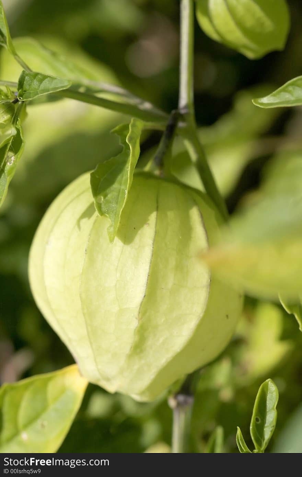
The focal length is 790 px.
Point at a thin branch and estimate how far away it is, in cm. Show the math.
Position in the image: (118, 107)
Edge pixels: (57, 91), (167, 119)
Span in the image = √((167 − 57)² + (119 − 91)²) = 114 px
True span ≈ 2.4 cm
Depth = focal length × true span / span in the image = 790 × 2.4 / 114 = 16.6 cm
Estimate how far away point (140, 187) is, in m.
0.163
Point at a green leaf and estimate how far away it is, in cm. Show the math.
Position in the image: (117, 176)
Edge pixels: (110, 241), (133, 118)
Span in the image = √((133 − 110)² + (241 − 118)²) = 125 px
True span ≈ 2.4 cm
Depth = focal length × true span / span in the image = 790 × 2.4 / 125 = 15.2 cm
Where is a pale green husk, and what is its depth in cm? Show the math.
Position in the image: (134, 286)
Edge pixels: (74, 181), (182, 376)
Span in the image = √((182 − 74)² + (376 − 181)²) = 223 px
True span ≈ 4.6 cm
Depth = focal length × true span / span in the image = 790 × 4.6 / 223 = 16.3 cm
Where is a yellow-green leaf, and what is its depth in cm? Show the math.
Position in the image: (264, 415)
Edge pixels: (258, 452), (270, 379)
Span in the image = √((270 − 258)² + (452 − 379)²) = 74 px
True span ≈ 1.5 cm
Depth = focal length × true span / span in the image = 790 × 1.5 / 74 = 16.0 cm
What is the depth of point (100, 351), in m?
0.165
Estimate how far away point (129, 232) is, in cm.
15.8
